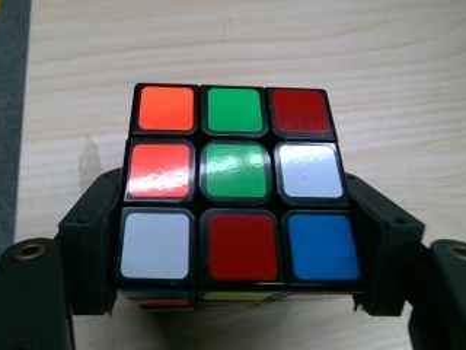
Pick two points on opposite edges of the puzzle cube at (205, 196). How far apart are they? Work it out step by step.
True size ≈ 5.7 cm
Opposite edges: (121, 196), (347, 196)
Size in pixels = 347 − 121 = 226 px
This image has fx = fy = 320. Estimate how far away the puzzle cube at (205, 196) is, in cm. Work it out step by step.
Depth = focal length × true size ÷ size in pixels = 320 × 5.7 ÷ 226 = 8.1 cm
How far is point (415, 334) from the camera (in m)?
0.07
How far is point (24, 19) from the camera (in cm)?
109.7
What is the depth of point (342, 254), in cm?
7.3
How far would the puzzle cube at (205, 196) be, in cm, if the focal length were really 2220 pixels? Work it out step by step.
Depth = focal length × true size ÷ size in pixels = 2220 × 5.7 ÷ 226 = 56.0 cm
